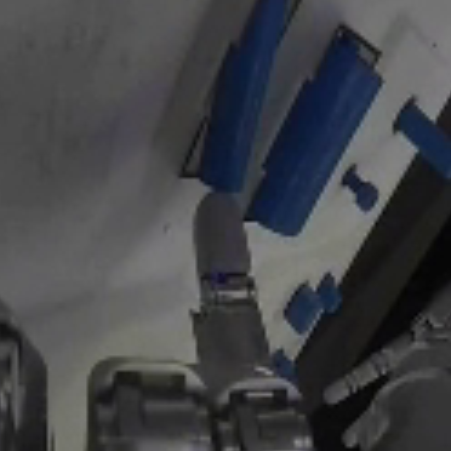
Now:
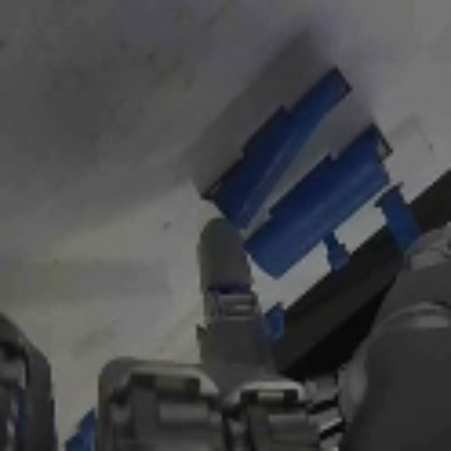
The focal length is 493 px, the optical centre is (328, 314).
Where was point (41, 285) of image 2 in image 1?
[49, 330]
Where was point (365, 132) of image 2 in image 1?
[336, 38]
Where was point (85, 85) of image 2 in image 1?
[7, 102]
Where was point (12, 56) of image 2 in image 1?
out of view
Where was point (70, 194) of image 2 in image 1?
[41, 224]
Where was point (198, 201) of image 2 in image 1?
[181, 184]
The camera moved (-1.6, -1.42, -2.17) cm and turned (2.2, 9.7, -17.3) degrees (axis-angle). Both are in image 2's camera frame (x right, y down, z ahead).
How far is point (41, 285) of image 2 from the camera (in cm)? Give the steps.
Match in image 1: (49, 330)
Lens distortion: too large to triangulate
Estimated depth ≈ 15.7 cm
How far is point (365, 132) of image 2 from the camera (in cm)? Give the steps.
Match in image 1: (336, 38)
Lens distortion: too large to triangulate
Estimated depth ≈ 18.5 cm
